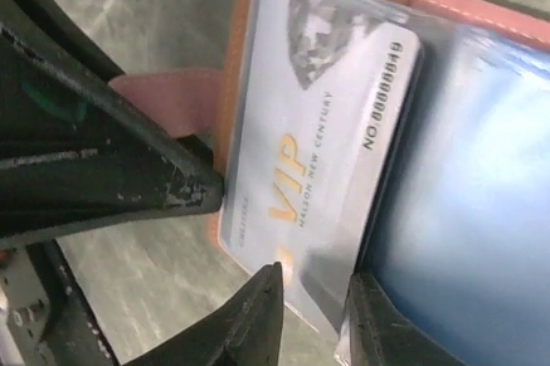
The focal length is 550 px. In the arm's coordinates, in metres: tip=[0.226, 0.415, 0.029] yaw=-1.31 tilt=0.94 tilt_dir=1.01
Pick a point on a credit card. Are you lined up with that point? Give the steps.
Credit card: at (330, 71)
Where the gripper would land if lowered straight down: (322, 275)
Gap right in the picture ≈ 0.005 m
Gap up in the picture ≈ 0.055 m
Picture right, in the arm's axes = (cos(yaw), sin(yaw)) = (cos(-1.31), sin(-1.31)) = (0.258, -0.966)
Picture up, in the arm's axes = (-sin(yaw), cos(yaw)) = (0.966, 0.258)
Move = gap right × picture right + gap up × picture up = 0.005 × (0.258, -0.966) + 0.055 × (0.966, 0.258) = (0.054, 0.009) m
Target = tip + move = (0.226, 0.415) + (0.054, 0.009) = (0.280, 0.424) m
Length of the move = √(0.054² + 0.009²) = 0.055 m
Lined up (within 0.02 m)? 0.055 ≥ 0.02, so no
